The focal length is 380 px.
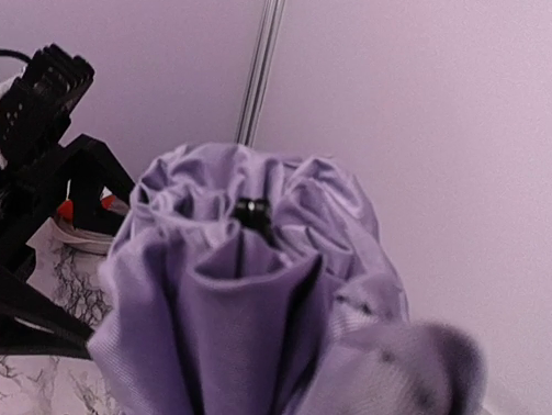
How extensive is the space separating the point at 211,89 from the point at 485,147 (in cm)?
54.5

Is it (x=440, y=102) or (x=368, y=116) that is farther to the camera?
(x=368, y=116)

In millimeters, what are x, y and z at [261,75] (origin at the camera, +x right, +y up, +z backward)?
(-28, 288, -792)

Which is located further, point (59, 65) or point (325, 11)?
point (325, 11)

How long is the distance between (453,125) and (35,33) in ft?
2.204

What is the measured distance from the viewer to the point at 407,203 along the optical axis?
1.753 feet

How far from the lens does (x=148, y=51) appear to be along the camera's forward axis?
2.114 feet

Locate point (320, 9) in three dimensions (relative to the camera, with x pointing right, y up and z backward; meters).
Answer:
(0.092, 0.375, -0.651)

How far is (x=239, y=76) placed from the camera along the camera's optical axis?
30.91 inches

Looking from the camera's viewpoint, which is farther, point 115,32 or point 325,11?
point 325,11

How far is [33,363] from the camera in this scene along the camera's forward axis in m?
0.299

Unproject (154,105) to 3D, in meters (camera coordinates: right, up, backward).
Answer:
(-0.237, 0.201, -0.700)

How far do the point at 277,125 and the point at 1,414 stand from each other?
2.255ft

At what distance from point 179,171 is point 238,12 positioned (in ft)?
2.470

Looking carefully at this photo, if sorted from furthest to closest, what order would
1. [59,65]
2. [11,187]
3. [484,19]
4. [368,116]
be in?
[368,116] > [484,19] > [11,187] > [59,65]

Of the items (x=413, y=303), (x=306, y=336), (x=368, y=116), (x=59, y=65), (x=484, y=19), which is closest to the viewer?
(x=306, y=336)

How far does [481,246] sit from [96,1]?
0.715 meters

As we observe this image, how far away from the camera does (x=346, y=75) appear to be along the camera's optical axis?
61.8 cm

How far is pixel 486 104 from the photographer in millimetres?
428

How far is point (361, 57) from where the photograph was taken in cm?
58.9

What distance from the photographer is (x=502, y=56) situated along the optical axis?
15.81 inches

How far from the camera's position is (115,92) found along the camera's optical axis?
641 millimetres

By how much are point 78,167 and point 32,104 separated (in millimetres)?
106
